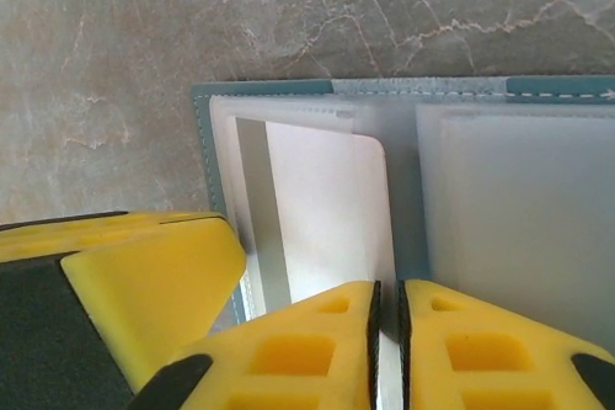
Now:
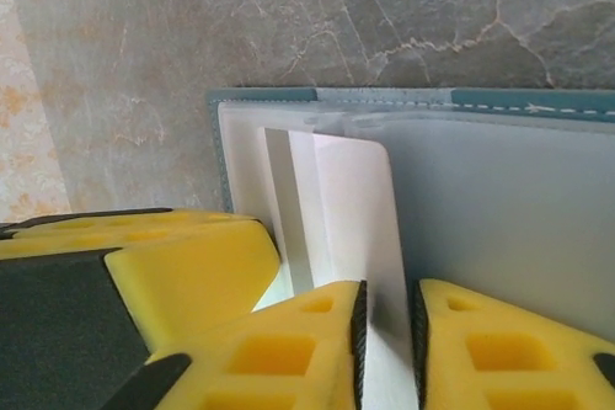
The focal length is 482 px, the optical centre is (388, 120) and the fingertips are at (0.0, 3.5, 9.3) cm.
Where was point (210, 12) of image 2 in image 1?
out of view
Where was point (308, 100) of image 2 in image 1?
[321, 93]
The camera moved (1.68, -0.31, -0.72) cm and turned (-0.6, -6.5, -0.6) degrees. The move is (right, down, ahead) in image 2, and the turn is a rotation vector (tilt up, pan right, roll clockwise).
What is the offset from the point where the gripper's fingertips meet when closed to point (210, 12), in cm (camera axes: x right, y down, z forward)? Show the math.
Match in image 1: out of view, so can't triangulate
Estimated depth ≈ 15.2 cm
Right of the camera = (x - centre x) · depth / focal length = (210 - 388) · 15.2 / 482 = -5.6 cm
Down from the camera = (y - centre y) · depth / focal length = (12 - 120) · 15.2 / 482 = -3.4 cm
Offset = (right, down, depth) - fingertips = (-5.6, -3.4, 15.2) - (0.0, 3.5, 9.3) = (-5.6, -6.9, 5.9) cm
If I closed now, would that point be between the fingertips? no
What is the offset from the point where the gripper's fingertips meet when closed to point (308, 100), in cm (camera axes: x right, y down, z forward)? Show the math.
Match in image 1: (321, 93)
Lens distortion: small
Corrected for the turn = (321, 93) rotated by (0.6, 6.5, 0.6) degrees = (376, 88)
Disparity in x = 376 - 308 = 68 px
Pixels from centre = 376 - 388 = -12 px
Depth = (focal length · move right - pixels from centre · move ahead) / disparity = (482 · 1.68 - (-12) · (-0.72)) / 68 = (809.76 - 8.64) / 68 = 801.12 / 68 = 11.8 cm
Right of the camera = (x - centre x) · depth / focal length = (308 - 388) · 11.8 / 482 = -2.0 cm
Down from the camera = (y - centre y) · depth / focal length = (100 - 120) · 11.8 / 482 = -0.5 cm
Offset = (right, down, depth) - fingertips = (-2.0, -0.5, 11.8) - (0.0, 3.5, 9.3) = (-2.0, -4.0, 2.5) cm
If I closed now, would that point be between the fingertips? no
